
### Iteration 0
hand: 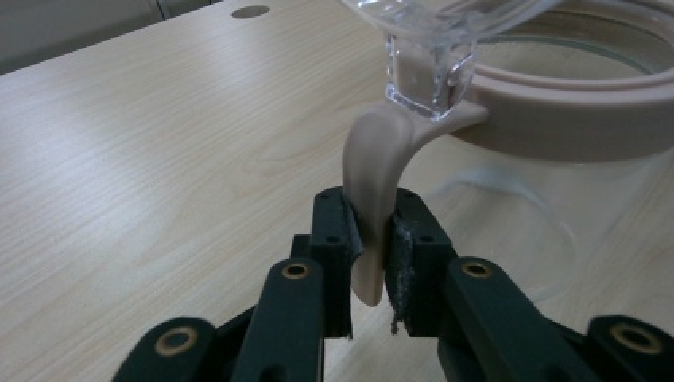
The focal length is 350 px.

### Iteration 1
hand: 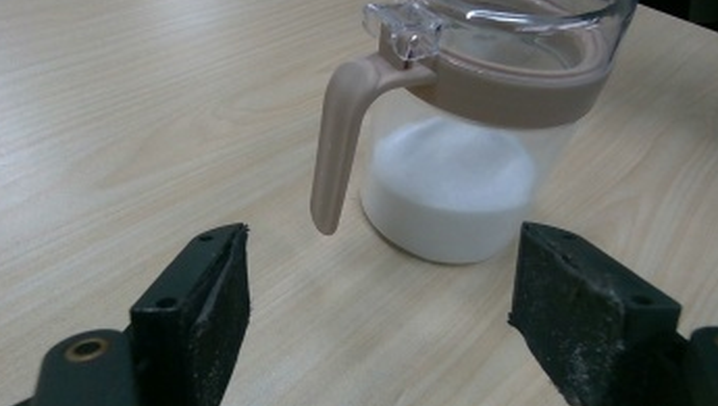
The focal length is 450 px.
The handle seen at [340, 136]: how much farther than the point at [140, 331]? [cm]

8.2 centimetres

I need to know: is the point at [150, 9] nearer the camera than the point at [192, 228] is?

No

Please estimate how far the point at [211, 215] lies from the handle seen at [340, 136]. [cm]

9.1 centimetres

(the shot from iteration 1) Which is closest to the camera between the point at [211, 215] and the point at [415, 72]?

The point at [415, 72]

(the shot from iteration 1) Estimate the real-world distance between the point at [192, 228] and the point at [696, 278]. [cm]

23.8 centimetres

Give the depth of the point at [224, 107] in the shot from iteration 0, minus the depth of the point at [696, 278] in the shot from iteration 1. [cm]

5.2 centimetres

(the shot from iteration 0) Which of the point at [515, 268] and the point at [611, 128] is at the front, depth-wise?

The point at [611, 128]

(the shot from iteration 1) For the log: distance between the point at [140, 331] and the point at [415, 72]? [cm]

10.8 centimetres

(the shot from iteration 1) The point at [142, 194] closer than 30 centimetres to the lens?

Yes

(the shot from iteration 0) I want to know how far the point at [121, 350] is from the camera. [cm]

13.6 centimetres

